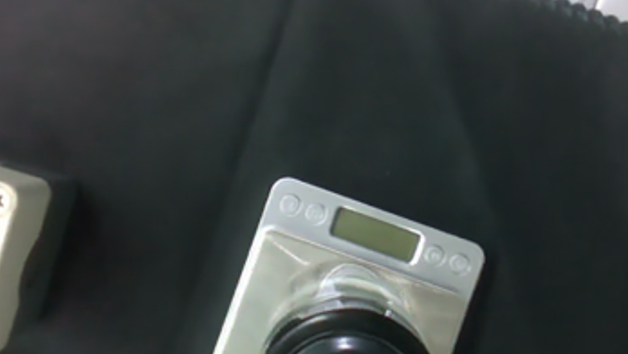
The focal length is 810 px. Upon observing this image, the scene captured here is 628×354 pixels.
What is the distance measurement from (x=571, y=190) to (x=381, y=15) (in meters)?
0.126

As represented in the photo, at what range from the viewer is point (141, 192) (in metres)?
0.395

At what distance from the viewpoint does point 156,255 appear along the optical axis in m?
0.396

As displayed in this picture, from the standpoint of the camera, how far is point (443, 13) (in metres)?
0.392

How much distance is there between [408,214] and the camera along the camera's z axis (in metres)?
0.395

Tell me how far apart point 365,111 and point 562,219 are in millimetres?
111

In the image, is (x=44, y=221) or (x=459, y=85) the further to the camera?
(x=459, y=85)

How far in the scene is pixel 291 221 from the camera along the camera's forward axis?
38.5 cm

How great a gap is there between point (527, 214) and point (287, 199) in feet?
0.387

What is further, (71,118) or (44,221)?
(71,118)

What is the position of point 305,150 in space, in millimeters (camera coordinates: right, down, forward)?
(-4, -13, 394)

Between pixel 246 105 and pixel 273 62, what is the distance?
0.080ft

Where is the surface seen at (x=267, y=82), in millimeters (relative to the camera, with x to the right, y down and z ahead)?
(-22, -46, 393)

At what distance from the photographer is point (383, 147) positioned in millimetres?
394

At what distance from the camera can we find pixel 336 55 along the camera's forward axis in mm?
393

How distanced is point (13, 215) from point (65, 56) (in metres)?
0.108

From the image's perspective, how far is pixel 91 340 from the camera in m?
0.396

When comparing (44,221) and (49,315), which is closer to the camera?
(44,221)

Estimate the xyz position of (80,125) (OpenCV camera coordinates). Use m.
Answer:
(-0.111, -0.024, 0.394)

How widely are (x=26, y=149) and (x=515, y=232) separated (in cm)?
23.8

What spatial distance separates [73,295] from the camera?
39.6cm
